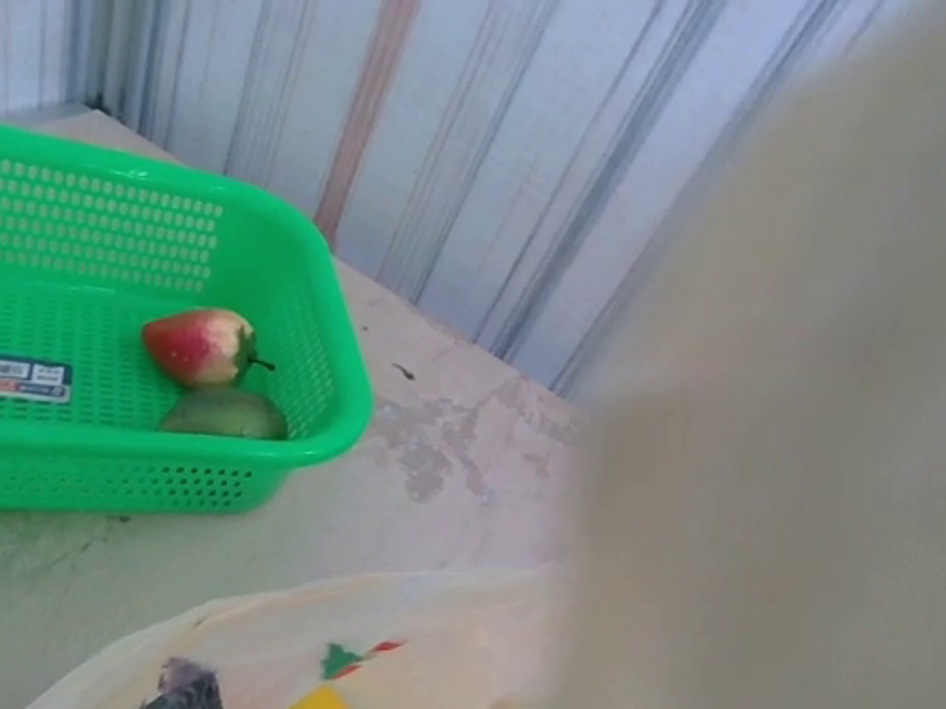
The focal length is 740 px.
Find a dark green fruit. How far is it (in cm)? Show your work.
Location: (226, 411)
Opposite edges: (174, 407), (283, 416)
Size in the image = √((283 - 174)² + (416 - 407)²) = 109 px
Actual size ≈ 6.3 cm
Depth = focal length × actual size / size in the image = 740 × 6.3 / 109 = 42.8 cm
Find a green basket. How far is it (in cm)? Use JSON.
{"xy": [103, 473], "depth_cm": 37.0}
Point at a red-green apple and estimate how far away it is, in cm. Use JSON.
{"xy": [199, 346], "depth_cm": 47.4}
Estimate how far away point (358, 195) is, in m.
0.727
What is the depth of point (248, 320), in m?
0.555
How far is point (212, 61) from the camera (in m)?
0.702
